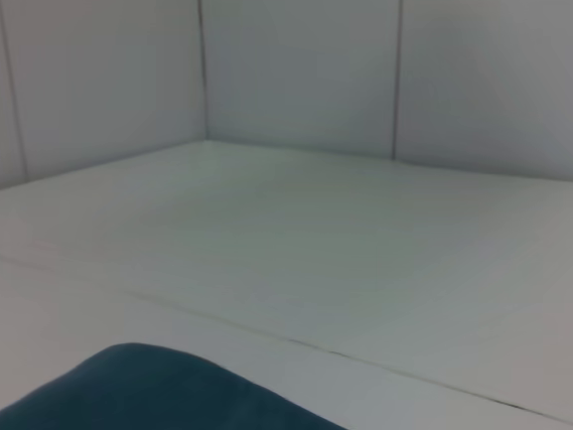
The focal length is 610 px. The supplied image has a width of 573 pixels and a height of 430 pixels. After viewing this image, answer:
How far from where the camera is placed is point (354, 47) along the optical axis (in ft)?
3.180

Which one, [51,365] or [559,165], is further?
[559,165]

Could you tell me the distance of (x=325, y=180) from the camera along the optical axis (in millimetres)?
887

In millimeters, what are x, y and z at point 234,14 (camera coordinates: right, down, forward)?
(-91, -350, 1079)

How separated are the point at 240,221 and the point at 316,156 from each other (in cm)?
35.8

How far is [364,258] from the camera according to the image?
589 mm

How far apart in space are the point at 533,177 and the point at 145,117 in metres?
0.623

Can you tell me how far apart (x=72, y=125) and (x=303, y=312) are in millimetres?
600

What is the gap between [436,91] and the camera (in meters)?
0.912

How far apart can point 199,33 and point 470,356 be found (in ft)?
2.866

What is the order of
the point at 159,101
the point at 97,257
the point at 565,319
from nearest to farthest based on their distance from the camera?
the point at 565,319
the point at 97,257
the point at 159,101

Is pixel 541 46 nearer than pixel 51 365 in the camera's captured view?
No

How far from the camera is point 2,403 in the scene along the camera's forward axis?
1.192 ft

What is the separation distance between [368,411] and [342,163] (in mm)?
666

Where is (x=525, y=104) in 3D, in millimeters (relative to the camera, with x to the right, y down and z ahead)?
(329, -152, 848)

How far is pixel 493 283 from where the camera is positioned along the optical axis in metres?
0.526

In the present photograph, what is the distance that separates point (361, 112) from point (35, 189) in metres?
0.504

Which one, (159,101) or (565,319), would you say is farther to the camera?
(159,101)

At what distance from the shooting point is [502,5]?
83.4 cm

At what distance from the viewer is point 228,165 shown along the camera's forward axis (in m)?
0.996

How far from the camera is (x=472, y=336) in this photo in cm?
43.6

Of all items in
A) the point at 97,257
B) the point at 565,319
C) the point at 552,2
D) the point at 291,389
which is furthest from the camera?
the point at 552,2

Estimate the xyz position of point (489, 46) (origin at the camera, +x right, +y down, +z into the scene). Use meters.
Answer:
(0.282, -0.233, 0.856)
